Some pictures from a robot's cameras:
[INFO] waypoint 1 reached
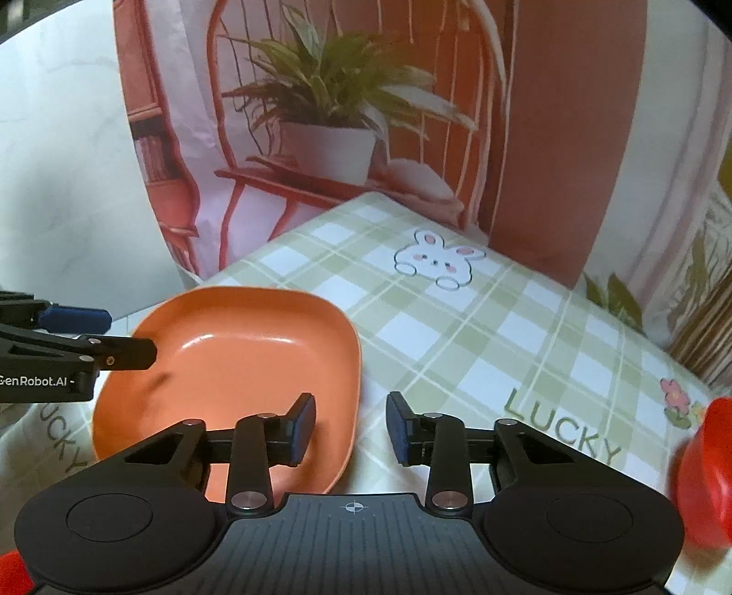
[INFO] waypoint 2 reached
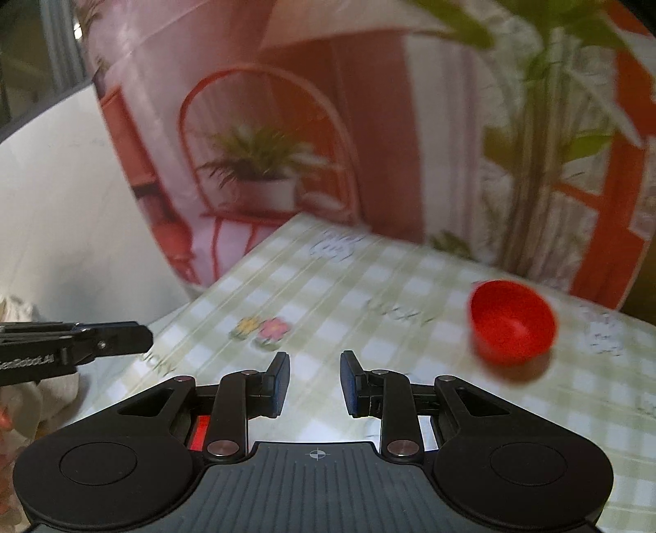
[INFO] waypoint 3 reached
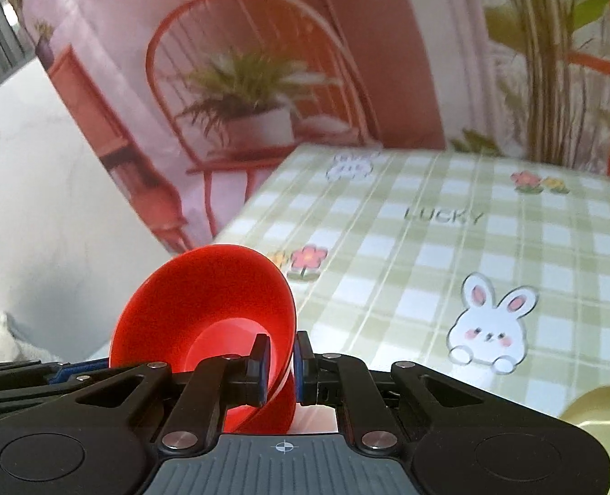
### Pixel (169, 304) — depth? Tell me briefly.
Pixel (169, 304) sits 18.3 cm from the camera.

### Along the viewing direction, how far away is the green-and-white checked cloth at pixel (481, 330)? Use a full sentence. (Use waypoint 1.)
Measured from the camera, the green-and-white checked cloth at pixel (481, 330) is 24.5 cm away.

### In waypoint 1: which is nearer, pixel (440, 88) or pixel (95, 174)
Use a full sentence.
Comparing how far pixel (440, 88) and pixel (95, 174) are from the camera, the nearer is pixel (440, 88).

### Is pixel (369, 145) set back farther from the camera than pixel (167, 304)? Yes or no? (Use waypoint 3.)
yes

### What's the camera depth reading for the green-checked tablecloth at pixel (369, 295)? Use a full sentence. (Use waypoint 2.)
The green-checked tablecloth at pixel (369, 295) appears at a camera distance of 43.1 cm.

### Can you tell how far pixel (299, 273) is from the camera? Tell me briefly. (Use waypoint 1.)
Along the camera's viewing axis, pixel (299, 273) is 29.7 cm out.

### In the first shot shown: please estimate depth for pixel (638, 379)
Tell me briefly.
The picture puts pixel (638, 379) at a depth of 20.4 cm.

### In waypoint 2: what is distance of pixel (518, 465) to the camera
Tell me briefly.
The distance between the lens and pixel (518, 465) is 4.3 cm.

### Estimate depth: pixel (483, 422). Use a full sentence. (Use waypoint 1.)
Seen from the camera, pixel (483, 422) lies at a depth of 19.2 cm.

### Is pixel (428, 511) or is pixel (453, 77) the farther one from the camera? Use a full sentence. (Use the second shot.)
From the camera's viewpoint, the farther of pixel (428, 511) and pixel (453, 77) is pixel (453, 77).

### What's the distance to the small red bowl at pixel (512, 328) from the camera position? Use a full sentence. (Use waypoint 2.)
From the lens, the small red bowl at pixel (512, 328) is about 33.1 cm away.

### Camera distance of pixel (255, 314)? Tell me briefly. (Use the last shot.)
The depth of pixel (255, 314) is 18.6 cm.

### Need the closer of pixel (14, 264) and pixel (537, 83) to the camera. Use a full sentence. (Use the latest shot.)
Measured from the camera, the closer of pixel (14, 264) and pixel (537, 83) is pixel (537, 83).

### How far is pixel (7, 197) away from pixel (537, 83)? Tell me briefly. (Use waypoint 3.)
The Euclidean distance from pixel (7, 197) to pixel (537, 83) measures 132.5 cm.

